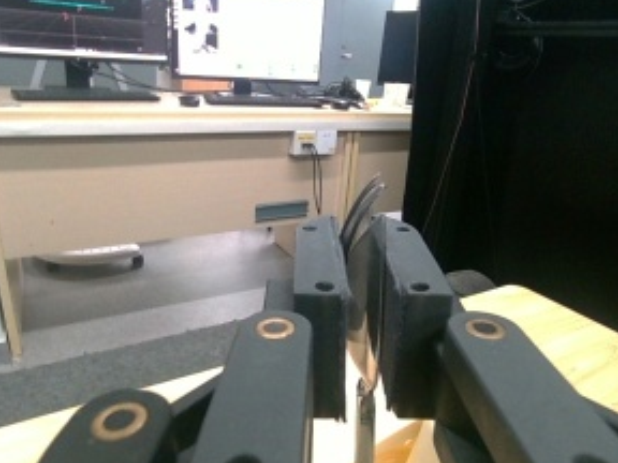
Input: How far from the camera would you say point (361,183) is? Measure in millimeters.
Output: It's roughly 1812 millimeters from the lens.
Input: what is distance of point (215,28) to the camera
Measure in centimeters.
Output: Depth: 169.4 centimeters.
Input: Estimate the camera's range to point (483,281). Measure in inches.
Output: Close to 67.8 inches.
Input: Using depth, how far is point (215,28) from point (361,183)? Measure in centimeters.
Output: Approximately 78.7 centimeters.
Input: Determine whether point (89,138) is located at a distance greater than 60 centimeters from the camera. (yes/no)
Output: yes
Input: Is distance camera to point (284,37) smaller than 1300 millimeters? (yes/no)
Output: no
